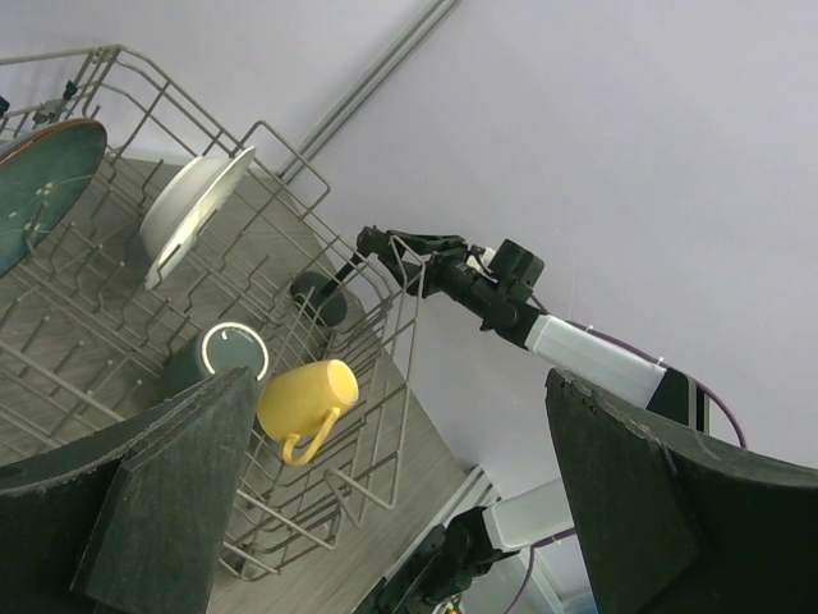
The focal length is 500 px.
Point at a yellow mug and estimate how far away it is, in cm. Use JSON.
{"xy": [302, 403], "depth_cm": 56.4}
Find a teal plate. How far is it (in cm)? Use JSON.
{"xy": [49, 165], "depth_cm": 42.3}
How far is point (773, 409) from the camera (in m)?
0.741
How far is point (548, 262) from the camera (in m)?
0.865
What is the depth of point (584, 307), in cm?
84.6
